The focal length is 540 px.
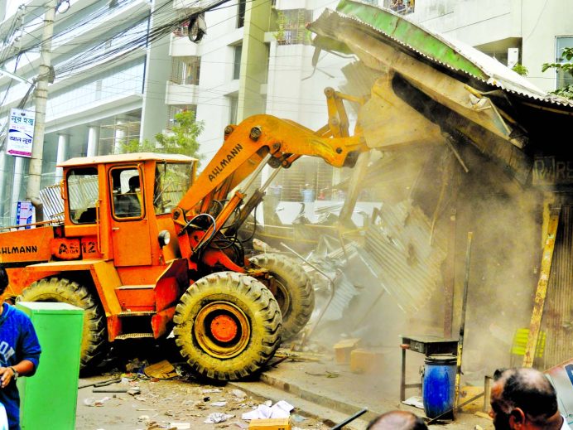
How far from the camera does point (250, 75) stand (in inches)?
1056

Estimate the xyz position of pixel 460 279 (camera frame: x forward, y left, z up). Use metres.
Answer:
(7.88, -2.56, -0.95)

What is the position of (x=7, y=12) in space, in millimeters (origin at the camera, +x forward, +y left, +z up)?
(51841, 26182, 19086)

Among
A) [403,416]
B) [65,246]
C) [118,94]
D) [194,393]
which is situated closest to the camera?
[403,416]

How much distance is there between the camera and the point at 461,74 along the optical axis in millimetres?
5828

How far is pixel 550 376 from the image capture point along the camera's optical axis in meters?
5.14

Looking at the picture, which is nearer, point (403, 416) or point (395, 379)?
point (403, 416)

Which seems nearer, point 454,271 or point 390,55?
point 390,55

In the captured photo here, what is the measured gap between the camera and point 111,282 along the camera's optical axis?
7841 mm

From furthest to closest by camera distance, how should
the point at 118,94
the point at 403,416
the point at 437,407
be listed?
the point at 118,94, the point at 437,407, the point at 403,416

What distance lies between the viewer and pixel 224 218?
8.01 m

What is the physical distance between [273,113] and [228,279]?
60.2 ft

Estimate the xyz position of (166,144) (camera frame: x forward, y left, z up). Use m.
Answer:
(21.90, 4.79, 2.82)

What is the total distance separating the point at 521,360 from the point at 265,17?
2481 centimetres

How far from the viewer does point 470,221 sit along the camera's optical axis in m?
7.78

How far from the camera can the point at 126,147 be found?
24.0 metres

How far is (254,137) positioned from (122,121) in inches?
1165

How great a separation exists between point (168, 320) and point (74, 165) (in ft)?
8.83

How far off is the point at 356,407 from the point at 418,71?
3.95 m

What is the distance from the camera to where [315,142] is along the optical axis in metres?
7.46

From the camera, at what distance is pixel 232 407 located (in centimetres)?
647

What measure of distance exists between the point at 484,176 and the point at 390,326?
3660mm
